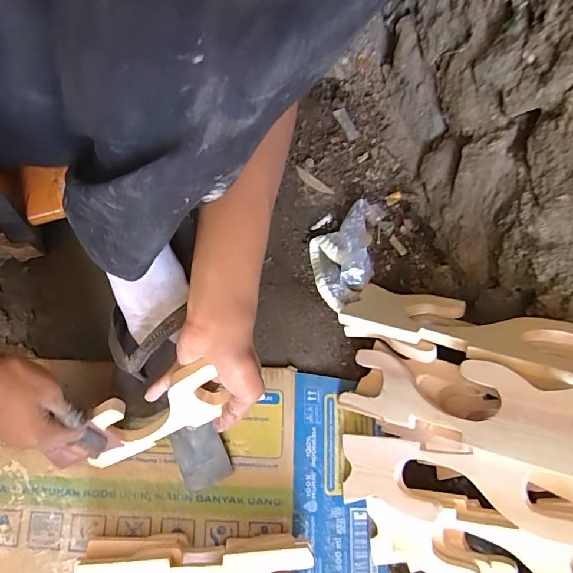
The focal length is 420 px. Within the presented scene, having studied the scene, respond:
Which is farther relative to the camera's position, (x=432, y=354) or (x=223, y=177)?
(x=432, y=354)

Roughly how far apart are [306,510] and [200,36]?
0.468 m

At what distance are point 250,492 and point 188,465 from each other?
0.255 ft

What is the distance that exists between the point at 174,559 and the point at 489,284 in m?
0.461

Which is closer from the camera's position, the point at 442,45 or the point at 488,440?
the point at 488,440

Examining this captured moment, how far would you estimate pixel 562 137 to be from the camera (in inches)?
17.13

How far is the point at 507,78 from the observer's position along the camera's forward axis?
464 millimetres

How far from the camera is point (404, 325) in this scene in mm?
474

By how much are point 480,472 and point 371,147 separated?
1.370ft

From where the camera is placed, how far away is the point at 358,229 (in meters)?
0.546

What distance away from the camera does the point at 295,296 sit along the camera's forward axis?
52.7 cm

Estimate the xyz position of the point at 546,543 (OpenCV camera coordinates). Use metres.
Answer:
(0.228, 0.233, 0.395)

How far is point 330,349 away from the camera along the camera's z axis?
0.519 m

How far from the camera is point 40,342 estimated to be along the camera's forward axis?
1.547 ft

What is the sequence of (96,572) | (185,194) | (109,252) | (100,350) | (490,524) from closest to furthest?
(185,194) → (109,252) → (96,572) → (490,524) → (100,350)

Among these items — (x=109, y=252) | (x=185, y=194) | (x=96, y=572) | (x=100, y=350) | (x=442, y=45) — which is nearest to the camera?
(x=185, y=194)

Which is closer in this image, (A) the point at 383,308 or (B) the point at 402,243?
(A) the point at 383,308

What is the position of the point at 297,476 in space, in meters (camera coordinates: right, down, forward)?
(0.009, 0.217, 0.466)

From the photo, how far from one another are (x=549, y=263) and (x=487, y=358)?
0.405ft

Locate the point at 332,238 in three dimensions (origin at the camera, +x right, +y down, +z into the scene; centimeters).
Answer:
(5.3, -5.7, 55.2)

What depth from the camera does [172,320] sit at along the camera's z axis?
0.435 m

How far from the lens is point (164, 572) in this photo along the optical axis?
0.370 m

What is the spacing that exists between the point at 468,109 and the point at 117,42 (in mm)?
472
